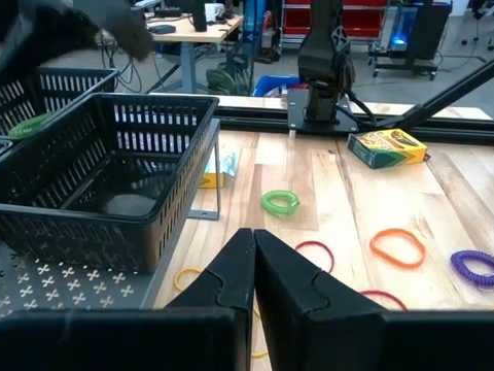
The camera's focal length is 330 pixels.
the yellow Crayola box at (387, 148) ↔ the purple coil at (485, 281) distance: 246 millimetres.
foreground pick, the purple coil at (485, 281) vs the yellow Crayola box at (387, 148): The purple coil.
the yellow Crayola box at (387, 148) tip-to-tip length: 109 millimetres.
